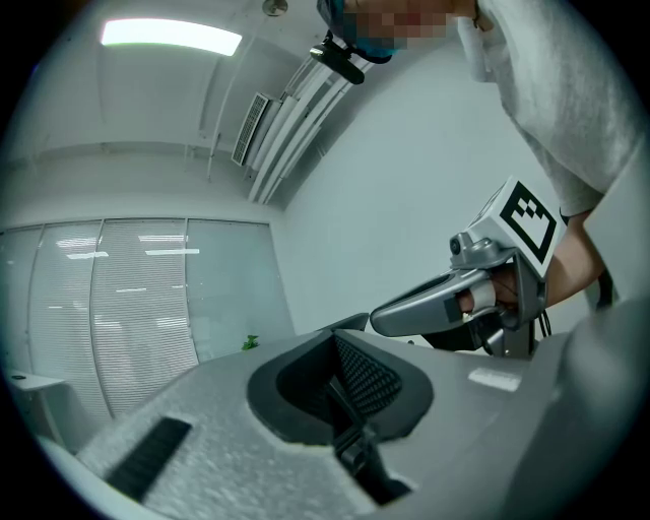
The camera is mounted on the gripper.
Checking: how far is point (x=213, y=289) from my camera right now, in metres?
Approximately 1.011 m.
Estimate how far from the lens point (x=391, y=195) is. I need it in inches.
Approximately 29.3 in.
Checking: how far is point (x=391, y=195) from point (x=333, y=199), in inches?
Approximately 17.2 in.
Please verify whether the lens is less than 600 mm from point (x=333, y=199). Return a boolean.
False
